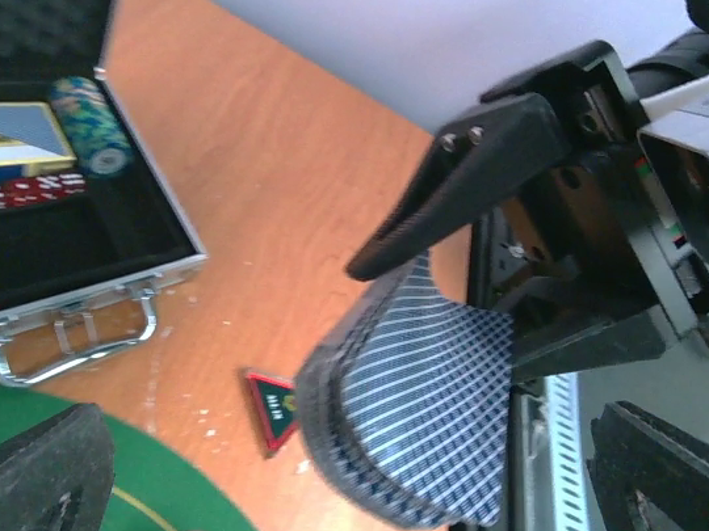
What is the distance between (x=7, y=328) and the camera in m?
0.309

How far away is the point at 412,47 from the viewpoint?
2.306 ft

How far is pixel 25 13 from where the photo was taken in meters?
0.368

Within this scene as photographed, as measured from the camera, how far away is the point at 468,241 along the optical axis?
0.625 meters

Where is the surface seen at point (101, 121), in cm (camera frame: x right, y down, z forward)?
(-20.1, -11.5, 39.8)

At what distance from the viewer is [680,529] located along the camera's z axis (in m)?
0.072

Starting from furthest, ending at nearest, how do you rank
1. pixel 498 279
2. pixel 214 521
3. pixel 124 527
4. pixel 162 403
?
pixel 498 279 > pixel 162 403 > pixel 214 521 > pixel 124 527

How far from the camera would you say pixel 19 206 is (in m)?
0.358

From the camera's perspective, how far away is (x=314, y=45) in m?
0.727

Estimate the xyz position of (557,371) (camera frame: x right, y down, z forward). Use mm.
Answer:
(68, 35, 174)

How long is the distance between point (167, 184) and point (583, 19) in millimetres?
548

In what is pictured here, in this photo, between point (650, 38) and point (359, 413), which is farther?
point (650, 38)

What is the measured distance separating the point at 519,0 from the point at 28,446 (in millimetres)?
712

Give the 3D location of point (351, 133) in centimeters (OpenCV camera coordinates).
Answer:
(-0.4, -16.6, 63.7)

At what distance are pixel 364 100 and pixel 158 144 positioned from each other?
0.318 metres

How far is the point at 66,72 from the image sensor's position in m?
0.418

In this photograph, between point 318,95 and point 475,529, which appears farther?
point 318,95

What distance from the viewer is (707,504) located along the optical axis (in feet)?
0.219

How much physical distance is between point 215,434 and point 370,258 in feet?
0.804

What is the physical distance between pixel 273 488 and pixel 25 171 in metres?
0.292

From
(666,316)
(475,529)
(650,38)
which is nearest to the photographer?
(666,316)

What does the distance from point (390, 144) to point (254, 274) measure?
30.5 centimetres

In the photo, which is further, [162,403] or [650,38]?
[650,38]
